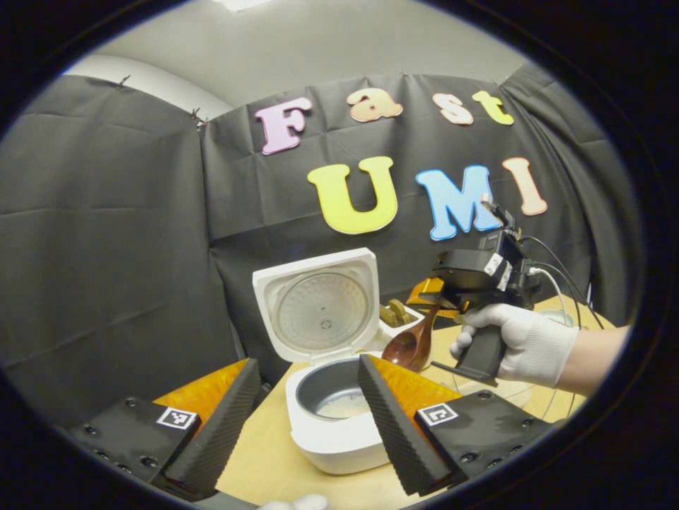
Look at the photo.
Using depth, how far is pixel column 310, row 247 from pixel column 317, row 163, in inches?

16.2in

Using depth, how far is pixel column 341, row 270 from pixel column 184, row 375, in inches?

29.4in

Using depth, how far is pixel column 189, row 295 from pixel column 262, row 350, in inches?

19.5in

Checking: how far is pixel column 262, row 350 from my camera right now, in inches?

38.8in

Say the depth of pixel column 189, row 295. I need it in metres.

0.727m

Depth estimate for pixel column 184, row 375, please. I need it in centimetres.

57.5cm

